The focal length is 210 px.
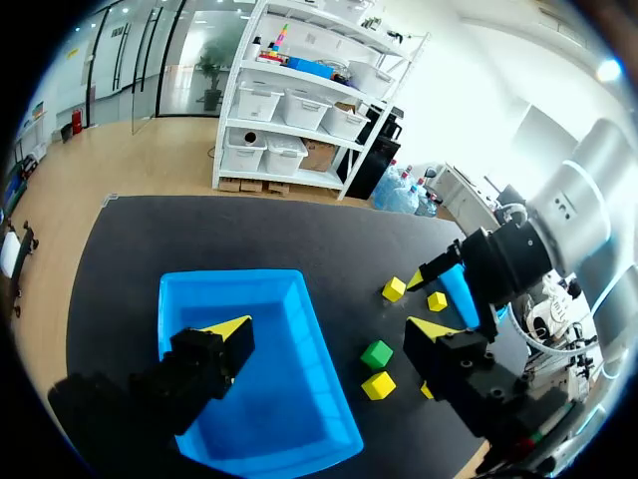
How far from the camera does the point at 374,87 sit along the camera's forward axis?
1.169 metres

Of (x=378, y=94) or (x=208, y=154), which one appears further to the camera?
(x=208, y=154)

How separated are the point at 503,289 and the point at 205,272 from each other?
308mm

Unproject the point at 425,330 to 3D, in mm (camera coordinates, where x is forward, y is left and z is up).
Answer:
(84, -45, -40)

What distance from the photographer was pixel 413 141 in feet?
7.705

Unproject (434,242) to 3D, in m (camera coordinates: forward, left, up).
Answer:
(0.609, -0.336, 0.003)

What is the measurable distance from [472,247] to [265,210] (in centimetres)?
36.2

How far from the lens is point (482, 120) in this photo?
7.159 ft

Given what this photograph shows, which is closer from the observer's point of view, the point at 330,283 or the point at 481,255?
the point at 481,255

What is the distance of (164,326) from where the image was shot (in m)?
0.149

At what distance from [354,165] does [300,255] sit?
1.529 m

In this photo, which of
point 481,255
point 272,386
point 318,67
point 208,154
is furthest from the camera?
point 208,154

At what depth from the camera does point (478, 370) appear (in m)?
0.050

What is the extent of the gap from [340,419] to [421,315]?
0.280m

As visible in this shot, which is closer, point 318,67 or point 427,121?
point 318,67

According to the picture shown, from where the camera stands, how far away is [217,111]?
2253 mm

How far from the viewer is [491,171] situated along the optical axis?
2.643 metres

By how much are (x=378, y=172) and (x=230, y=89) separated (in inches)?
57.84

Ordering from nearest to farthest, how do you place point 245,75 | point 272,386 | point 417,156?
1. point 272,386
2. point 245,75
3. point 417,156

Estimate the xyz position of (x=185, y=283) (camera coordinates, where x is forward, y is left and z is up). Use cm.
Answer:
(19.2, 15.9, -4.5)

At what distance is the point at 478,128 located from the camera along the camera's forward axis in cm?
229.1

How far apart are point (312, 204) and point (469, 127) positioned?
326.4 cm

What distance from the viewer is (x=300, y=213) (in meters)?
0.440
